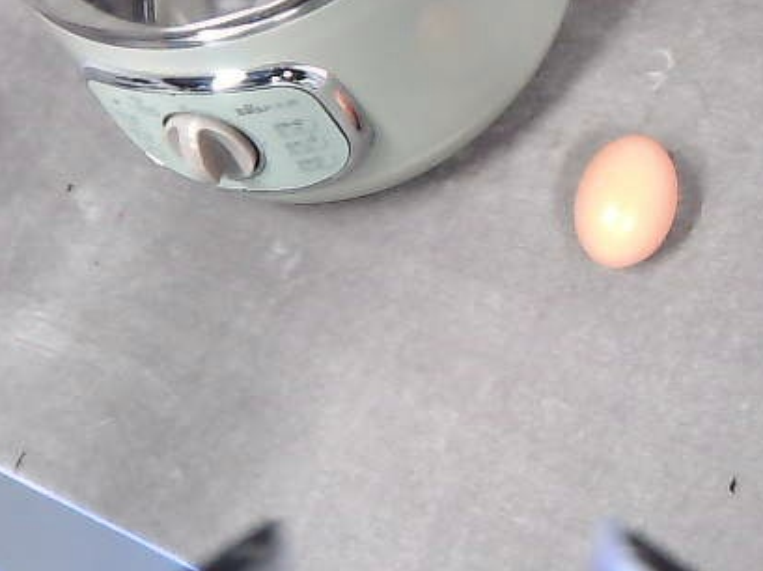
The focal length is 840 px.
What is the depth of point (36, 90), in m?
0.517
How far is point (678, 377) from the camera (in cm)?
36.0
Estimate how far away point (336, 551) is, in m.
0.378
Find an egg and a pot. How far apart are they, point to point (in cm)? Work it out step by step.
Egg: at (625, 200), depth ≈ 35.0 cm
Pot: at (430, 64), depth ≈ 34.1 cm
Offset across the image ≈ 9.7 cm
Depth offset = 35.0 - 34.1 = 0.9 cm
Distance = sqrt(offset across the image^2 + depth offset^2) = sqrt(9.7^2 + 0.9^2) = 9.7 cm
